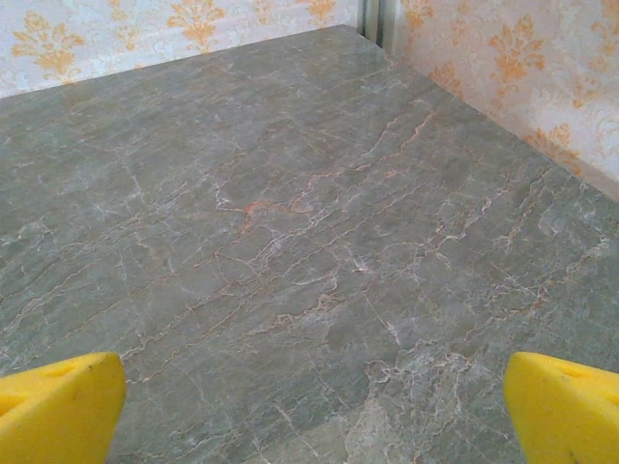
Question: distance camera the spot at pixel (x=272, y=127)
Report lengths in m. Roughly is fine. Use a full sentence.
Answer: The spot at pixel (x=272, y=127) appears at a camera distance of 0.31 m.

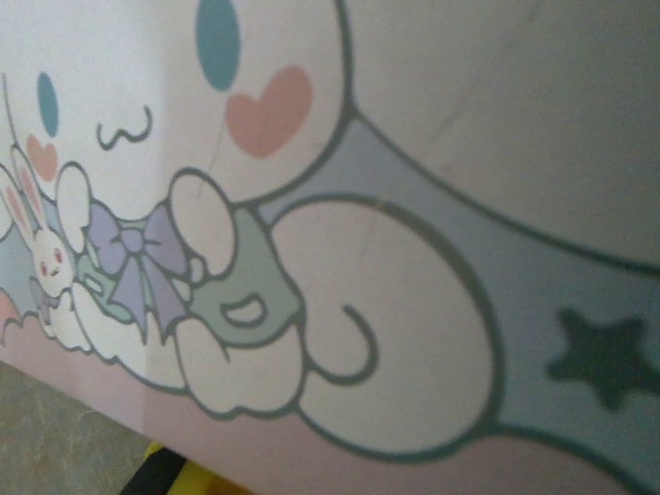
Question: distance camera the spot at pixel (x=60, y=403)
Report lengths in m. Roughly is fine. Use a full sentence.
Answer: The spot at pixel (x=60, y=403) appears at a camera distance of 0.27 m.

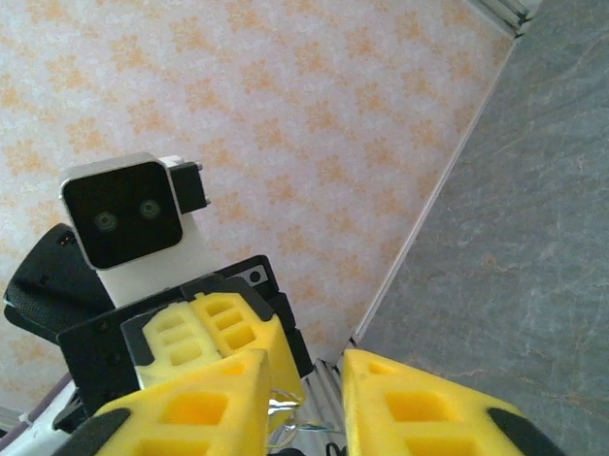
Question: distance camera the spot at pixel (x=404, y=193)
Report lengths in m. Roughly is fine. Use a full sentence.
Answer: The spot at pixel (x=404, y=193) appears at a camera distance of 0.72 m.

